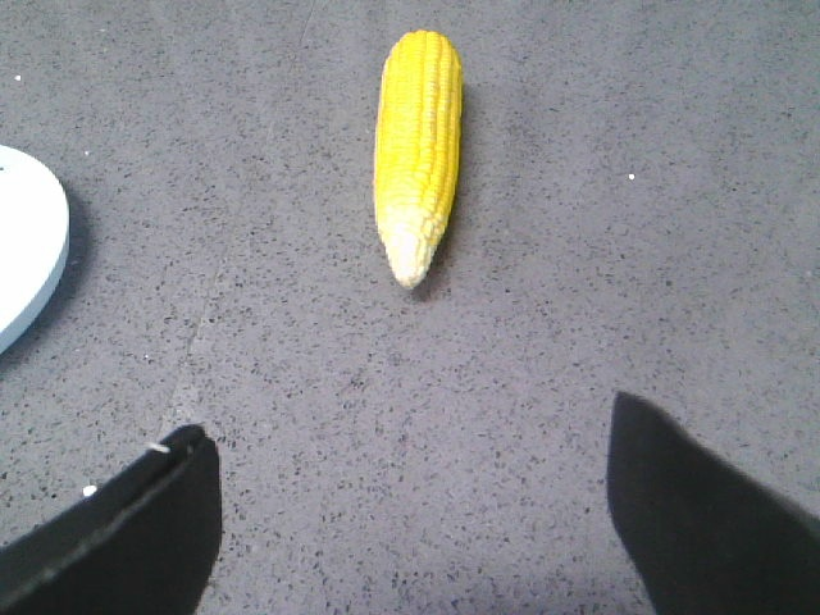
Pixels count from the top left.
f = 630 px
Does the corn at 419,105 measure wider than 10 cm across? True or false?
False.
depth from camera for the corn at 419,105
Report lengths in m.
Around 0.350 m.
